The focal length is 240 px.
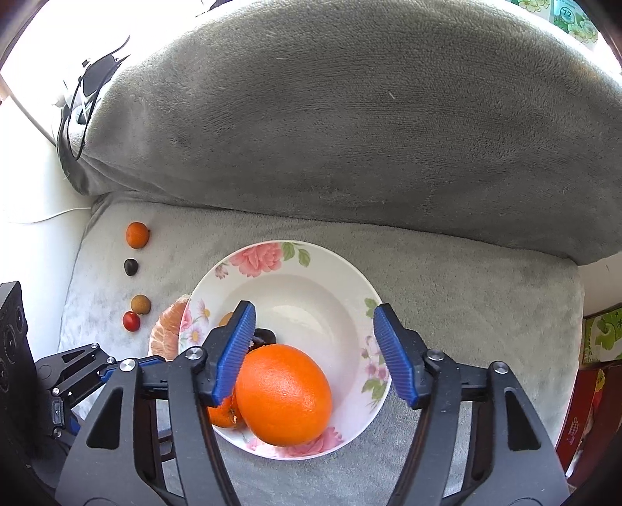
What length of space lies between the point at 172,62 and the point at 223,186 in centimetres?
13.2

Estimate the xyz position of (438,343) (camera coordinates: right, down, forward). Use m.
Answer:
(0.103, 0.080, 0.165)

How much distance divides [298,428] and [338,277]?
0.113m

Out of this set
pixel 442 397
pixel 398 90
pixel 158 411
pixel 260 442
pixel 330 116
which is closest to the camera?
pixel 442 397

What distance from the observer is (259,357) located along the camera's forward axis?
14.6 cm

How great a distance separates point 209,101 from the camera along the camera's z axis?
0.114m

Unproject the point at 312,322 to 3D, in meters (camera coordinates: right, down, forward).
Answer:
(0.000, 0.064, 0.192)

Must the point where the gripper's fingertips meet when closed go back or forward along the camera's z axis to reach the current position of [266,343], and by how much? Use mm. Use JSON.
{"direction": "forward", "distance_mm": 47}

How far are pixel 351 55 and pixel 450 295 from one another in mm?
188

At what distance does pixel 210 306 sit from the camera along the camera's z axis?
0.199m

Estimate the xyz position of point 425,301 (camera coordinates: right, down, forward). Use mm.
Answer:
(94, 47, 181)

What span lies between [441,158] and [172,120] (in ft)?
0.572

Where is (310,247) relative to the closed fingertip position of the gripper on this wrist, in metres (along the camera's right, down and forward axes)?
(-0.003, -0.035, 0.061)

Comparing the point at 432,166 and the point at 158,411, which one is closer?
the point at 432,166

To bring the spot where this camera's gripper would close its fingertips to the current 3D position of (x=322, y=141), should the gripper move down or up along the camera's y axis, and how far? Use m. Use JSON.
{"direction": "up", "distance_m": 0.101}

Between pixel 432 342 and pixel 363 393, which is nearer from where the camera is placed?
pixel 363 393

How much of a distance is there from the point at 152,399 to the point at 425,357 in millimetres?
99

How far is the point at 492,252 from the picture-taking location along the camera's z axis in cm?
17.9

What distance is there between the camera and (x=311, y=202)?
21.6cm

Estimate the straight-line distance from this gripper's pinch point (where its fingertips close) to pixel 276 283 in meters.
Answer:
0.081

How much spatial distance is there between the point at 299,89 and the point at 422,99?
61 millimetres

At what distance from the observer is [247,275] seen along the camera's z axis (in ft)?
0.671

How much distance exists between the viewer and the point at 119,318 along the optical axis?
0.247 metres

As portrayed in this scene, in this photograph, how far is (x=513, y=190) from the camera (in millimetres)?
113

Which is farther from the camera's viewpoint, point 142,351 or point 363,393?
point 142,351

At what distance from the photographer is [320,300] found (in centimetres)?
19.2

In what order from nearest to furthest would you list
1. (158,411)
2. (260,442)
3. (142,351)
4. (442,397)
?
(442,397), (260,442), (158,411), (142,351)
